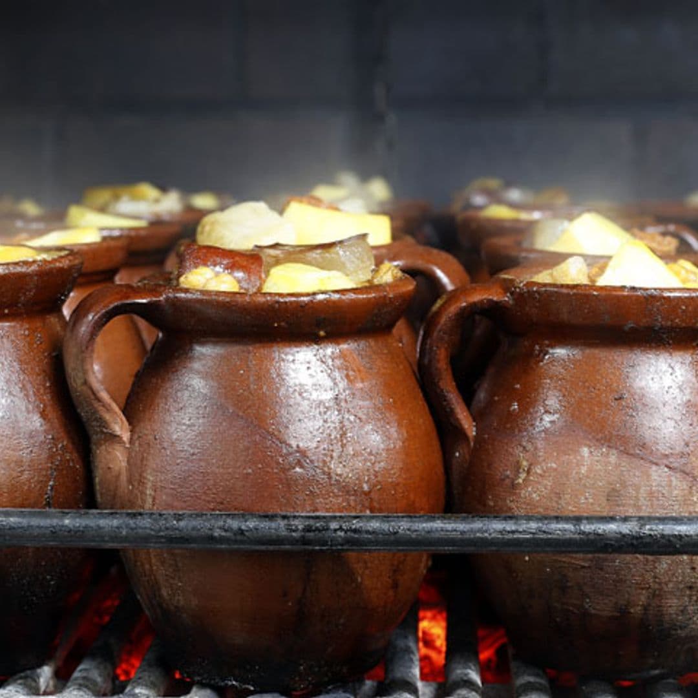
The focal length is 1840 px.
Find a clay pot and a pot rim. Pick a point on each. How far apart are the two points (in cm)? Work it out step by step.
Clay pot: pixel (265, 456), depth ~ 70.4 cm
Pot rim: pixel (276, 310), depth ~ 69.6 cm
Gap across the image ~ 5.6 cm
Depth gap = 70.4 - 69.6 = 0.8 cm
Total distance = sqrt(gap across the image**2 + depth gap**2) = sqrt(5.6**2 + 0.8**2) = 5.7 cm
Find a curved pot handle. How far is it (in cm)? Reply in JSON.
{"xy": [90, 384], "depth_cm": 71.9}
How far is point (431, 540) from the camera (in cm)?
64.5
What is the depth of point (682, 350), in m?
0.721
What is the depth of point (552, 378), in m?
0.730
